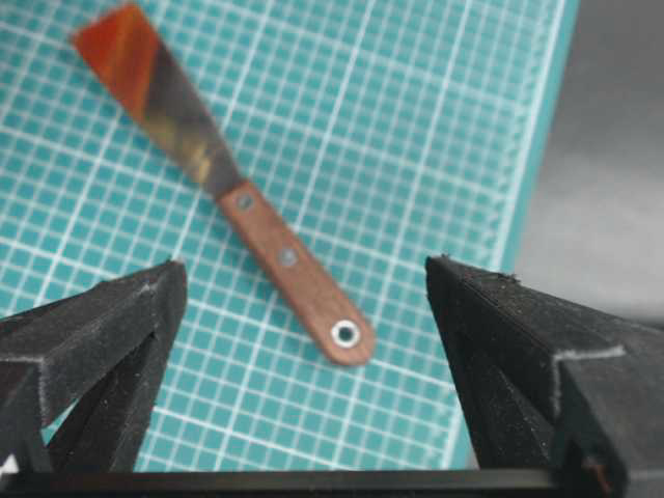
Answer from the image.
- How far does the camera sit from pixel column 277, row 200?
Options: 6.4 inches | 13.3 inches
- 13.3 inches
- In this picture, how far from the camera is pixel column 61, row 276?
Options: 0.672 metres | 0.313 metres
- 0.313 metres
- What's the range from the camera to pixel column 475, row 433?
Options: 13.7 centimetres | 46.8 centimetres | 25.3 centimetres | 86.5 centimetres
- 13.7 centimetres
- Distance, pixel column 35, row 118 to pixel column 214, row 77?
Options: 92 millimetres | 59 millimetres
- 92 millimetres
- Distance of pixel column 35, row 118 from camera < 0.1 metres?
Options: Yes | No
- No
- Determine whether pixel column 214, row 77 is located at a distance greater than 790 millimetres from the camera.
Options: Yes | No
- No
